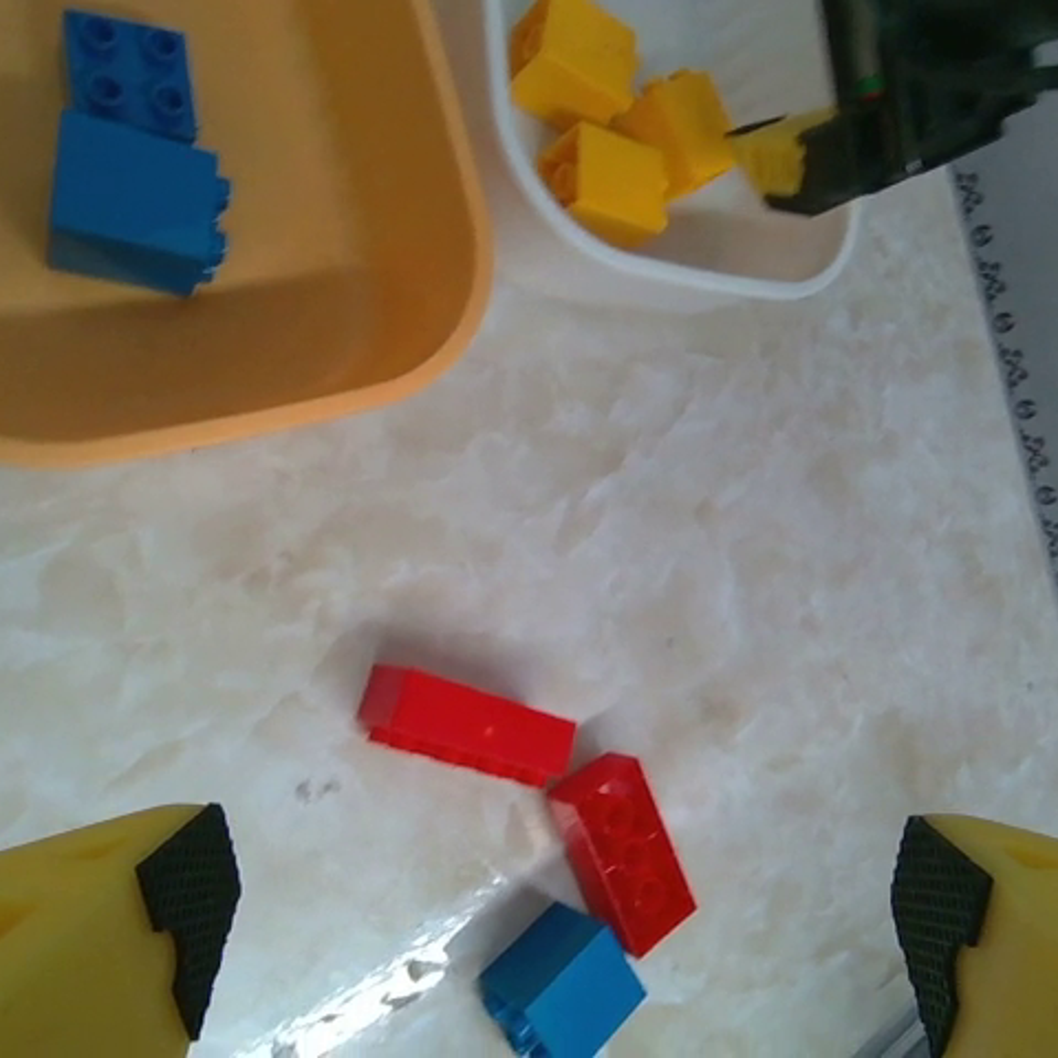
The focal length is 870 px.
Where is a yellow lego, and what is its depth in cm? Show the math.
Pixel: (605, 177)
Opposite edges: (564, 132), (662, 230)
Apparent size = sqrt((662 - 564)**2 + (230 - 132)**2) = 139 px
Physical size ~ 5.0 cm
Distance = focal length * physical size / apparent size = 870 * 5.0 / 139 = 31.3 cm
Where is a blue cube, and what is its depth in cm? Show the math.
Pixel: (139, 203)
Opposite edges: (122, 280), (153, 138)
Apparent size = sqrt((153 - 122)**2 + (280 - 138)**2) = 145 px
Physical size ~ 3.9 cm
Distance = focal length * physical size / apparent size = 870 * 3.9 / 145 = 23.4 cm
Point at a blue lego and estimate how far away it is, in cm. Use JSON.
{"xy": [128, 76], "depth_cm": 23.8}
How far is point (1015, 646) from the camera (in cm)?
48.4
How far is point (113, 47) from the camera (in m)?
0.235
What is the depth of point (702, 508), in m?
0.369
